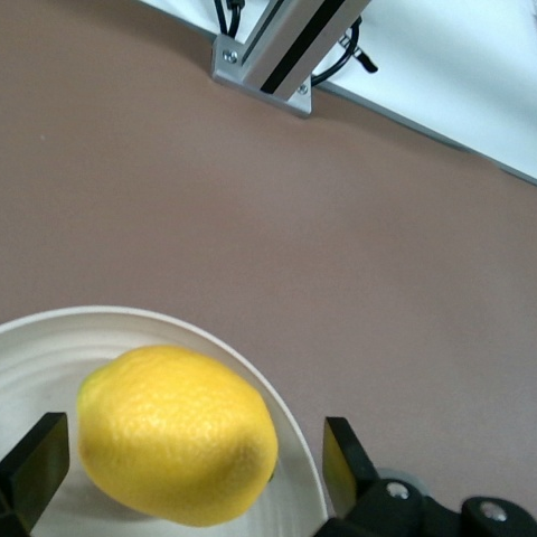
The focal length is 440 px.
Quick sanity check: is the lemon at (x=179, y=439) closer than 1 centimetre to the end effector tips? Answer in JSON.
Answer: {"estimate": false}
